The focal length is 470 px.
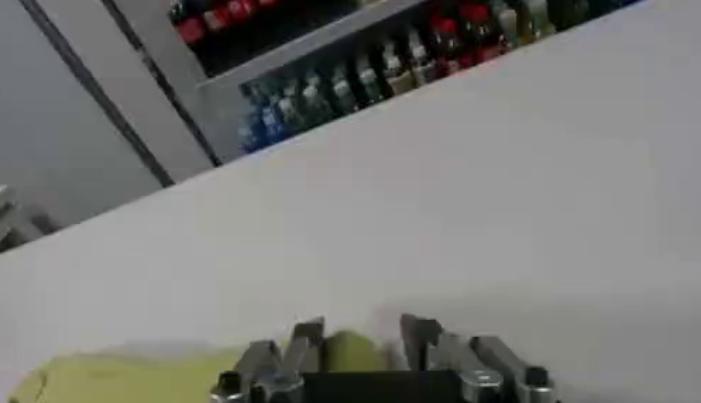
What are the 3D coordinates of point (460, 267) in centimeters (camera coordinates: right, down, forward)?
(6.3, 3.8, 26.4)

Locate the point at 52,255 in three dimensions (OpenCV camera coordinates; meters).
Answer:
(-0.356, 0.065, 0.556)

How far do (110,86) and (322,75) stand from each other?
104.6 cm

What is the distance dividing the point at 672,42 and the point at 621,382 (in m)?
0.29

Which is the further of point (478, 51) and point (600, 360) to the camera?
point (478, 51)

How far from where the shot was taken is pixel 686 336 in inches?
7.14

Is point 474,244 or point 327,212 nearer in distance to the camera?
point 474,244

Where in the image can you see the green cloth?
(112, 393)

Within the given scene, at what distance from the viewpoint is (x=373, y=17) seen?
3.639ft

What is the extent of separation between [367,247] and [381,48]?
1.12 m

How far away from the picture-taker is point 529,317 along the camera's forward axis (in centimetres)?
21.9

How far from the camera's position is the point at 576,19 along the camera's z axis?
3.529ft

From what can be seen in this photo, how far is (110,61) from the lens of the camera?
1.84 m

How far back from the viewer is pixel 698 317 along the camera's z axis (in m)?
0.18

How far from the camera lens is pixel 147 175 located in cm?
211.8

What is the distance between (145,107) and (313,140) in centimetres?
168.6

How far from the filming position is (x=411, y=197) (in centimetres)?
33.8

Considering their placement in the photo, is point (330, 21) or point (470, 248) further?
point (330, 21)
